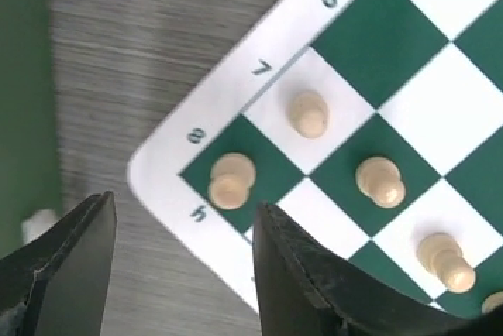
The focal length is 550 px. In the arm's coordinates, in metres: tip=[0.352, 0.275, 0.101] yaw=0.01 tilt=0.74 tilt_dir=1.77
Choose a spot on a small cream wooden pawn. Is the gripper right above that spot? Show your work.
Small cream wooden pawn: pixel (234, 172)
Spot straight below the gripper: (213, 168)
Gap right in the picture ≈ 0.009 m
Gap up in the picture ≈ 0.000 m
Picture right, in the arm's axes = (cos(yaw), sin(yaw)) = (cos(0.01), sin(0.01)) = (1.000, 0.010)
Picture up, in the arm's axes = (-sin(yaw), cos(yaw)) = (-0.010, 1.000)
Move = gap right · picture right + gap up · picture up = 0.009 · (1.000, 0.010) + 0.000 · (-0.010, 1.000) = (0.009, 0.000) m
Goal = tip + move = (0.352, 0.275) + (0.009, 0.000) = (0.361, 0.275) m
Length of the move = √(0.009² + 0.000²) = 0.009 m
Lined up (within 0.02 m)? 0.009 < 0.02, so yes
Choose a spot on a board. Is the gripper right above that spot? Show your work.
Board: pixel (462, 28)
Spot straight below the gripper: (213, 168)
Gap right in the picture ≈ 0.091 m
Gap up in the picture ≈ 0.054 m
Picture right, in the arm's axes = (cos(yaw), sin(yaw)) = (cos(0.01), sin(0.01)) = (1.000, 0.010)
Picture up, in the arm's axes = (-sin(yaw), cos(yaw)) = (-0.010, 1.000)
Move = gap right · picture right + gap up · picture up = 0.091 · (1.000, 0.010) + 0.054 · (-0.010, 1.000) = (0.090, 0.055) m
Goal = tip + move = (0.352, 0.275) + (0.090, 0.055) = (0.442, 0.330) m
Length of the move = √(0.090² + 0.055²) = 0.105 m
Lined up (within 0.02 m)? 0.105 ≥ 0.02, so no
